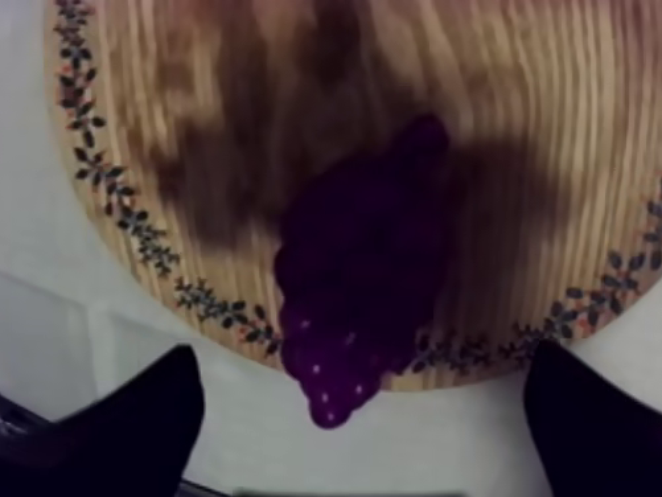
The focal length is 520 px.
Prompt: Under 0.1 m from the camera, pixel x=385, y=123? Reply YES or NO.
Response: NO

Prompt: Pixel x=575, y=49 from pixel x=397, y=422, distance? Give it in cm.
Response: approximately 20 cm

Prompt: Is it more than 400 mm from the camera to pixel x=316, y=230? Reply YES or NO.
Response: NO

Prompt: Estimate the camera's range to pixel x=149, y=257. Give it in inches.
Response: approximately 9 in

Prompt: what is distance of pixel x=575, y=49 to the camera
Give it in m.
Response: approximately 0.17 m

